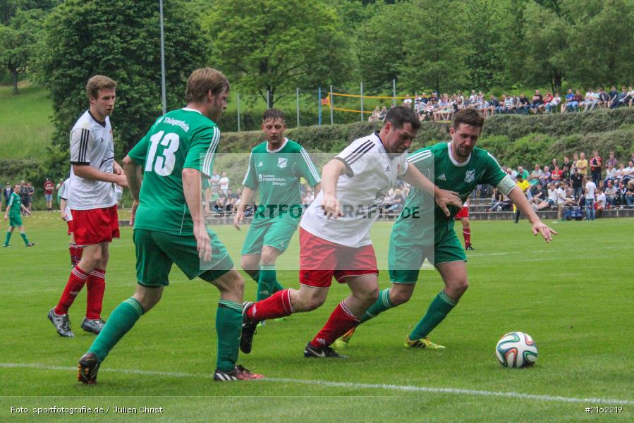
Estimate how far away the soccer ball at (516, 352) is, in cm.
697.7
